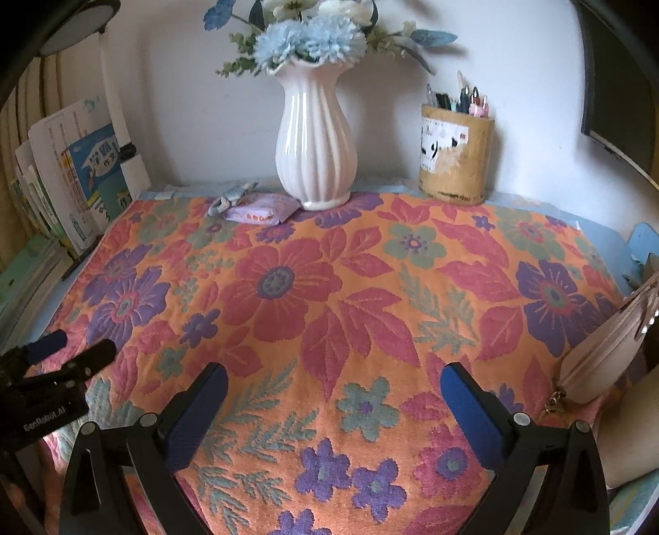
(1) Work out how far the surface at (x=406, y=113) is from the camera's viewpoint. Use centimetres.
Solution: 27.8
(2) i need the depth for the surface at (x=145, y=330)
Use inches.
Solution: 6.8
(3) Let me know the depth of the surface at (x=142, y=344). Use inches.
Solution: 6.4
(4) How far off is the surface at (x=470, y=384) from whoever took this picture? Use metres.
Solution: 0.082
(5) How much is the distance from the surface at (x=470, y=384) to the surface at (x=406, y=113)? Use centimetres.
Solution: 34.8
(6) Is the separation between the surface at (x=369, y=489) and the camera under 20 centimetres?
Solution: Yes
